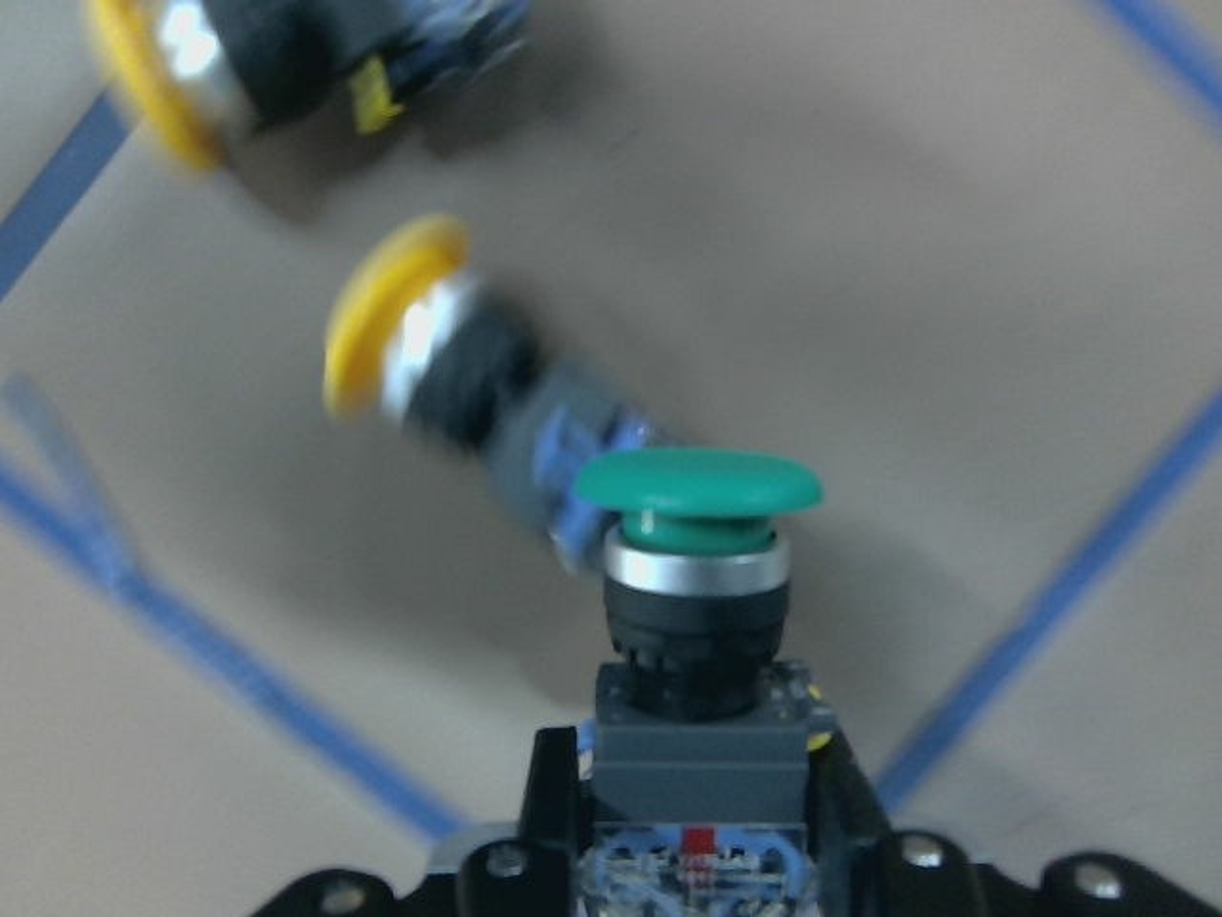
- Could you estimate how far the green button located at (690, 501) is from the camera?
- Around 13.2 cm.
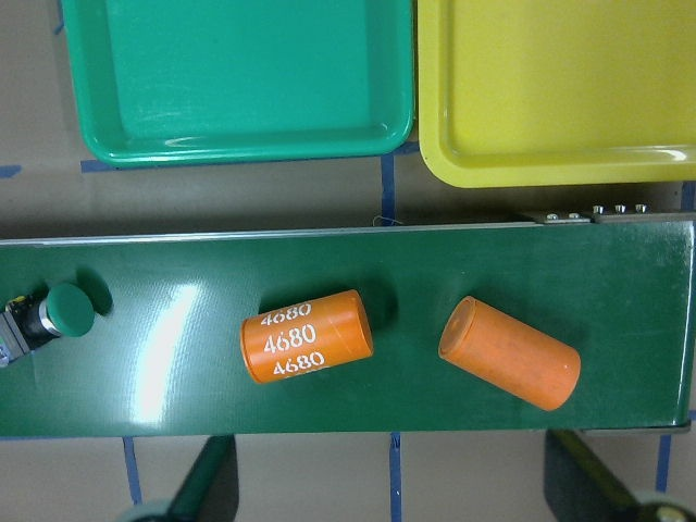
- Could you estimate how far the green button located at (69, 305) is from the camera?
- Around 35.0 cm.
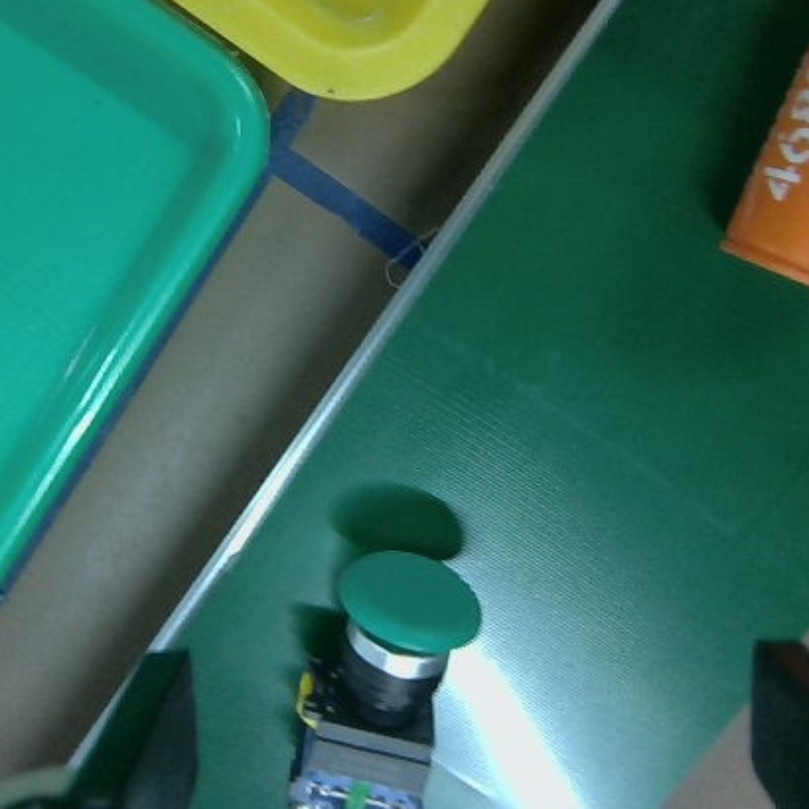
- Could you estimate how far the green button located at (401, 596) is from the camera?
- Around 25.2 cm.
